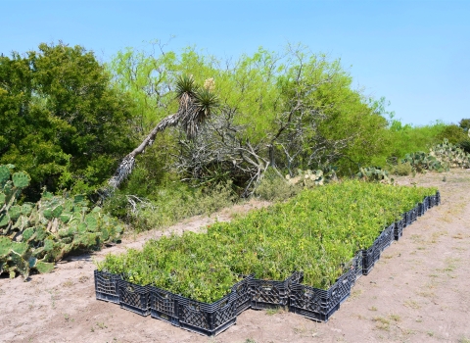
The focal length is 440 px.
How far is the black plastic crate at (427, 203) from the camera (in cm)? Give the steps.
Opposite edges: (426, 196), (426, 211)
True span ~ 38.4 cm
Apparent span = 211 - 196 = 15 px
Depth = focal length * true span / apparent span = 440 * 38.4 / 15 = 1126.4 cm
